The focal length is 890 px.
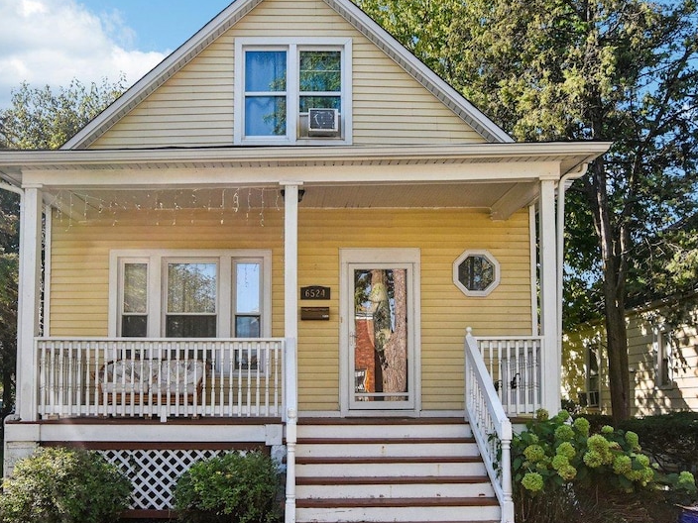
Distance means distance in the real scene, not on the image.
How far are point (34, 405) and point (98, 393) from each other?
0.83m

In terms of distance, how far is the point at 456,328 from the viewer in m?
11.7

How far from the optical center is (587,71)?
14971 mm

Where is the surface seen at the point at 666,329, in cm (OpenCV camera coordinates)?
(584, 124, 1678)

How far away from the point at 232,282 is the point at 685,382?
8786mm

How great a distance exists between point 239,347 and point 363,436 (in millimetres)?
1678

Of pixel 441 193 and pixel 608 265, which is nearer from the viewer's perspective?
pixel 441 193

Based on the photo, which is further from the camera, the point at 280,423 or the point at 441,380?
the point at 441,380

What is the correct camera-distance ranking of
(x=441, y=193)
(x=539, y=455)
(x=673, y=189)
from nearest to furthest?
1. (x=539, y=455)
2. (x=441, y=193)
3. (x=673, y=189)

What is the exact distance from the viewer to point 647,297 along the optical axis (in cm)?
1687

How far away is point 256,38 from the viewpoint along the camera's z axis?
38.8 feet

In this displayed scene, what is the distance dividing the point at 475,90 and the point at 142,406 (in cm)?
1028

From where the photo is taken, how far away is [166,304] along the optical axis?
11.7 meters

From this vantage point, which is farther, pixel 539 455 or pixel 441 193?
pixel 441 193

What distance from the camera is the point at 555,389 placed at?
9.64 m

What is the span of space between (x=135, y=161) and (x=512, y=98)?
28.3 feet

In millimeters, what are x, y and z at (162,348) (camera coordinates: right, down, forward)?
(-2088, 969, 9826)

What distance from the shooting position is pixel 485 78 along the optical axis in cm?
1698

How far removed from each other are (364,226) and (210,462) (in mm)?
4250

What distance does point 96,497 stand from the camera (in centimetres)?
838

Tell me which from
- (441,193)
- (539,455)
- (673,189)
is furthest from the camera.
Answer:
(673,189)

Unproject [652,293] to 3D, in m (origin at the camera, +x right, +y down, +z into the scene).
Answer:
(5.44, 0.57, 16.29)

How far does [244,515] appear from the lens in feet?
27.4
